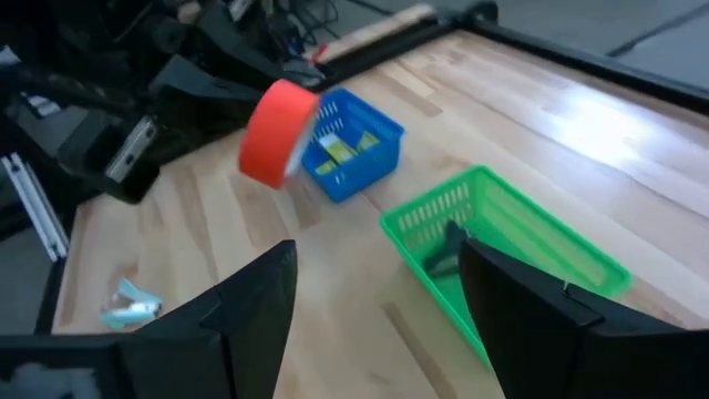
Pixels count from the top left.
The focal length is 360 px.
whether the spot at pixel column 239, row 344 is farther from the viewer than the spot at pixel column 294, row 202
No
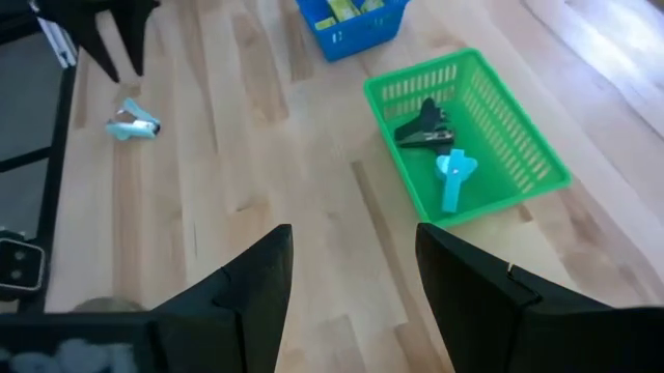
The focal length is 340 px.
whether the spot at pixel column 165, row 63 is farther from the viewer than the spot at pixel column 531, row 64
Yes
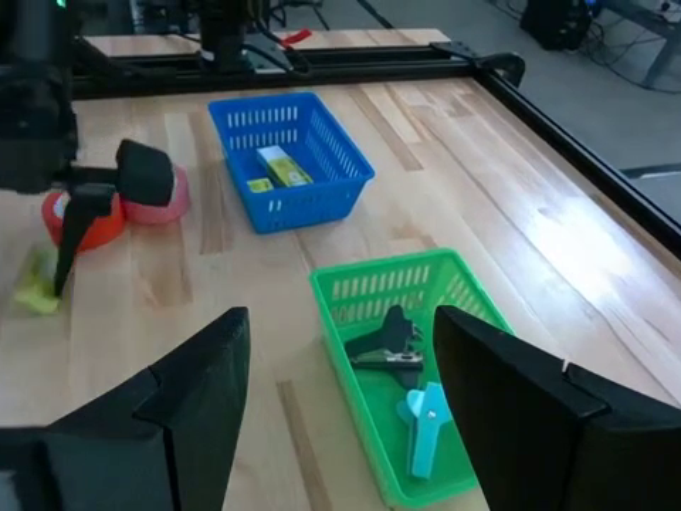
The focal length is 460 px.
whether the spot at pixel column 13, row 178 is farther from the viewer than the spot at pixel column 609, row 75
No
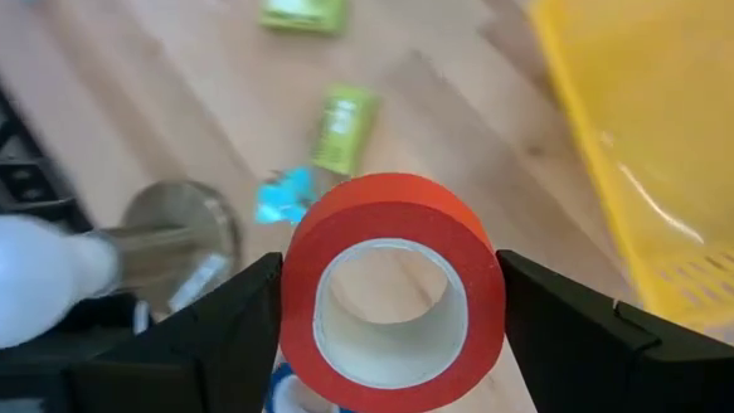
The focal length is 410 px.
whether the spot at pixel column 43, row 135 is farther from the viewer than the spot at pixel column 494, row 389
Yes
